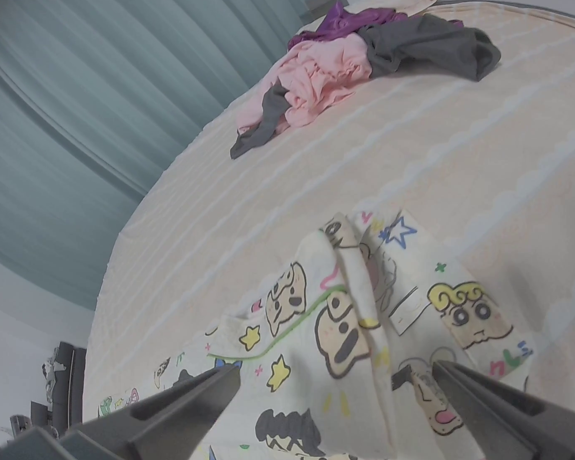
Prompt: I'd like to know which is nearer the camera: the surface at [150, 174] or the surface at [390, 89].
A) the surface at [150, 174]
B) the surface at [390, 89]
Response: B

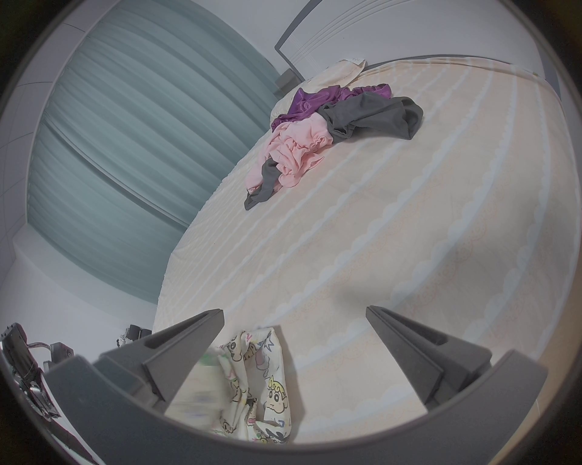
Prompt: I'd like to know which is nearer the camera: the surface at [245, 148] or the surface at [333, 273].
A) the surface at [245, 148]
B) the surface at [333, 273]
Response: B

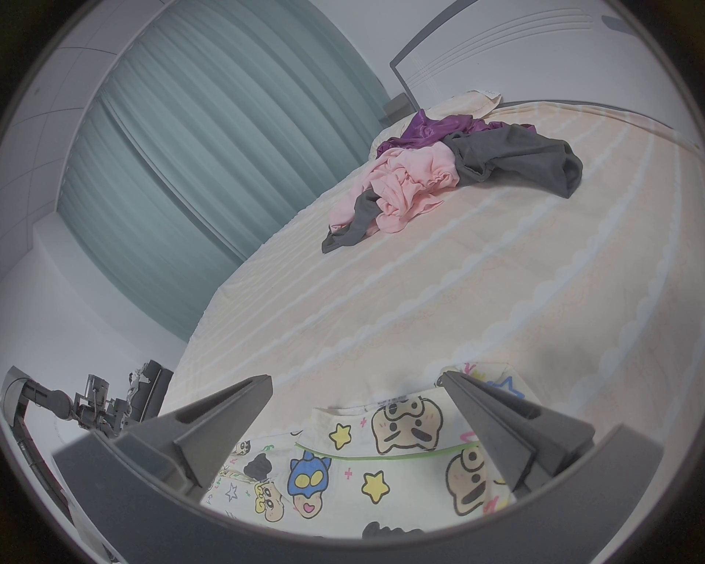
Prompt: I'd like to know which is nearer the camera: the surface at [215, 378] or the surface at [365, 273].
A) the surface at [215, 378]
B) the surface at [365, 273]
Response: B

